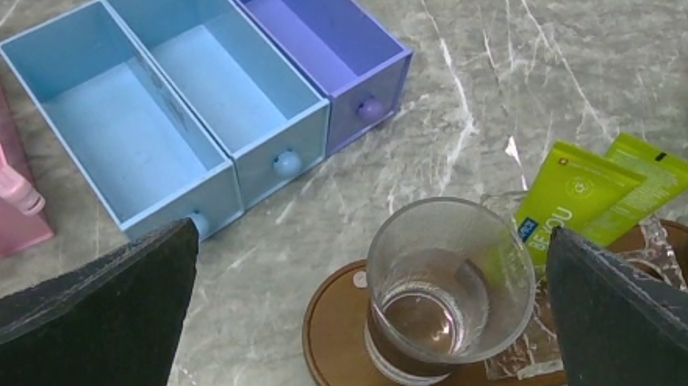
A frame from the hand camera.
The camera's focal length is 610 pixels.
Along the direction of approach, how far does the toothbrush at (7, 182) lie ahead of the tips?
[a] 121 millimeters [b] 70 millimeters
a
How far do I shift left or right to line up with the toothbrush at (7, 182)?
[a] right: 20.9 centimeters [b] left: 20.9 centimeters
b
